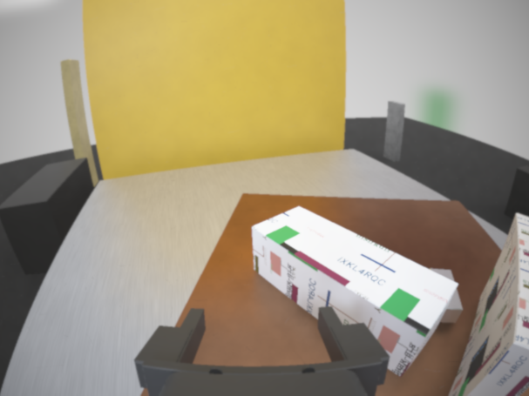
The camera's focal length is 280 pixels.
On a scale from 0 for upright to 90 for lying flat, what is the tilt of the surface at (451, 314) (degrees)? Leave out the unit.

0

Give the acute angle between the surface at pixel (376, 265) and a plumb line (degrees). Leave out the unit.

90

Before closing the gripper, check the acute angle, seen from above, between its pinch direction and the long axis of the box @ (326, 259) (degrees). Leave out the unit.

52

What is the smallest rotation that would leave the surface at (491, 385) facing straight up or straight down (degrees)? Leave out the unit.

90

